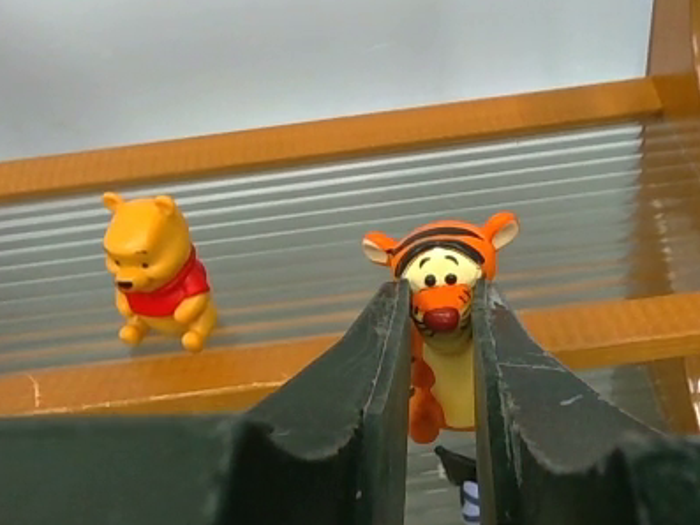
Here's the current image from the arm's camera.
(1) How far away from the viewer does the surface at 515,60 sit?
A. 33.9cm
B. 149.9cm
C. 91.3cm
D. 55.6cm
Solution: D
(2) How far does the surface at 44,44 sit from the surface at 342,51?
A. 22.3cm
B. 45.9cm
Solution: A
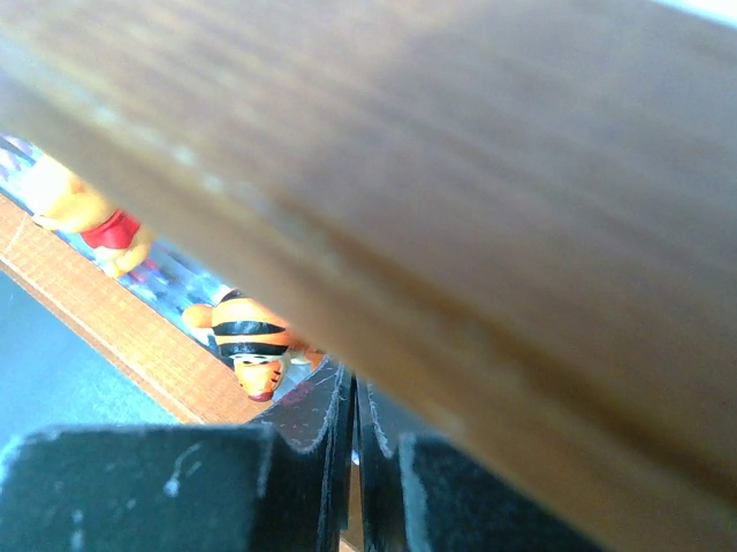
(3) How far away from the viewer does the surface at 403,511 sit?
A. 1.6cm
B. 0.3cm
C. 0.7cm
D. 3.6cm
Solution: D
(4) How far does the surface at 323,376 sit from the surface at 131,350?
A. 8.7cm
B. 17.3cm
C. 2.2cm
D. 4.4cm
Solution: A
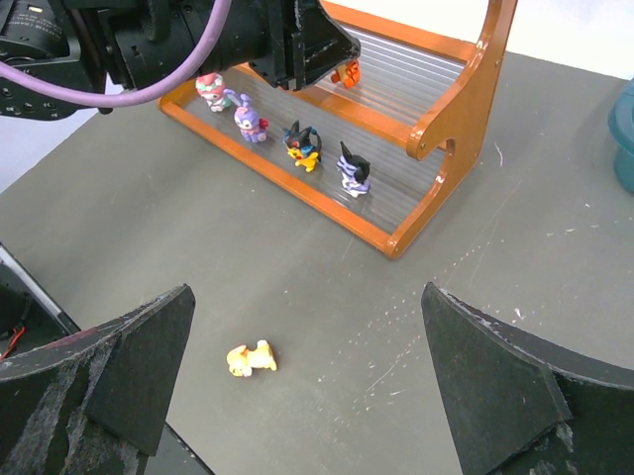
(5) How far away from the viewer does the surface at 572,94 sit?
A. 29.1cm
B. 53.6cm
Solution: B
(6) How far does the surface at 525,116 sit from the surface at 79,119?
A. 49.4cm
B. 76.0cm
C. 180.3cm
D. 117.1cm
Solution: B
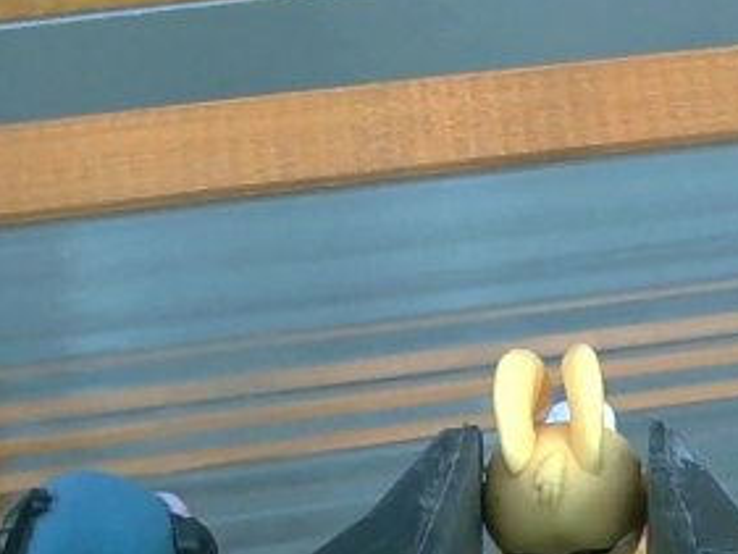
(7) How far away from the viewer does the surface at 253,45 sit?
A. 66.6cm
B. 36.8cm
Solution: B
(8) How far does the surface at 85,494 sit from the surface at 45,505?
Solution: 0.8cm
